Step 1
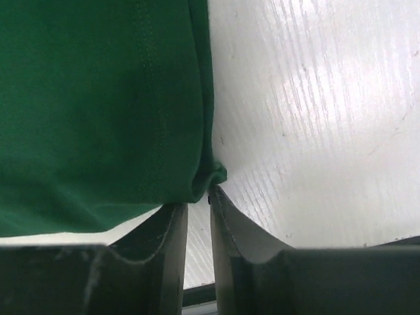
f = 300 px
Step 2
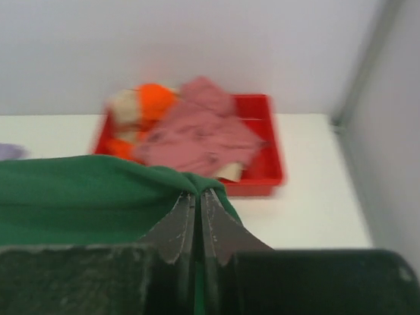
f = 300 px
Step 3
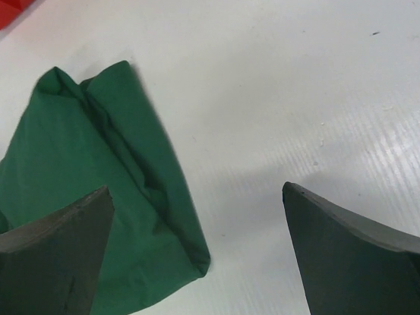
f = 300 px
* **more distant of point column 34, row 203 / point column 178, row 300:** Point column 34, row 203.
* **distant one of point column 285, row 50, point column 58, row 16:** Point column 58, row 16.
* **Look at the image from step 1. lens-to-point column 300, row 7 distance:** 110 mm.
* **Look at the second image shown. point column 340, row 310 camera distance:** 30 mm.
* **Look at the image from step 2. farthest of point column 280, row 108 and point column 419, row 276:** Point column 280, row 108.
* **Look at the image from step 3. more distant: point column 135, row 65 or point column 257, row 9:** Point column 135, row 65.
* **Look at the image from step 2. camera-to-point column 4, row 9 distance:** 639 mm.
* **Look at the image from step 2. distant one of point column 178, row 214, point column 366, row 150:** Point column 366, row 150.
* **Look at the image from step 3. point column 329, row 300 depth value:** 101 mm.
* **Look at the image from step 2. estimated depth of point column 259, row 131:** 779 mm.
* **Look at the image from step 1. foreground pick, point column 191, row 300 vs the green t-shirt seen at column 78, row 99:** The green t-shirt seen at column 78, row 99.
